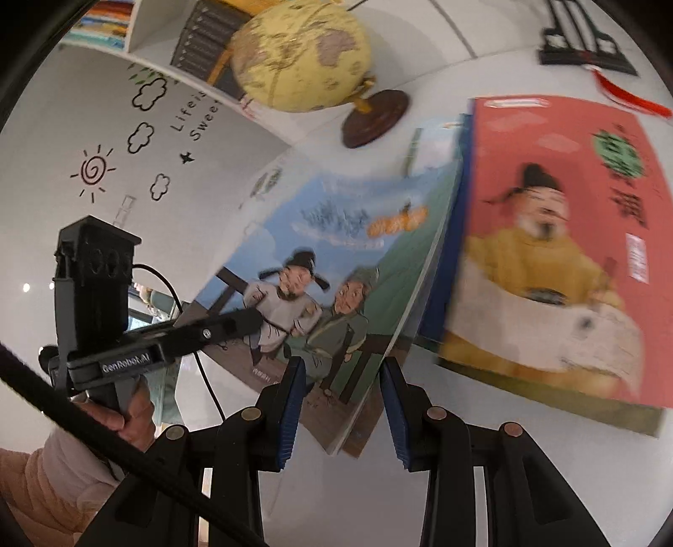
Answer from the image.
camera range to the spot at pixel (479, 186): 145mm
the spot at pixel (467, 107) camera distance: 218mm
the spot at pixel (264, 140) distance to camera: 1568mm
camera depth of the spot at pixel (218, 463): 52mm
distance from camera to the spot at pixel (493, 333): 122mm
